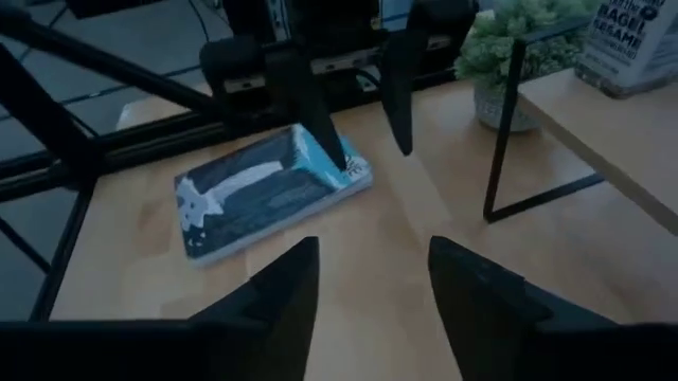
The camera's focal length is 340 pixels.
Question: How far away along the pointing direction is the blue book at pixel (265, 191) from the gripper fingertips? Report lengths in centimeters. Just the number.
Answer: 27.8

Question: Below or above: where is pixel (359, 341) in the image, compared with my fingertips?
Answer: below

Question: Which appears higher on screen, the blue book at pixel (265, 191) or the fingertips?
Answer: the blue book at pixel (265, 191)

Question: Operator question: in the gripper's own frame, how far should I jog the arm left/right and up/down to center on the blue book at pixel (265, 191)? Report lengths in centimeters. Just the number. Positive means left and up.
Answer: (10.0, -8.3)

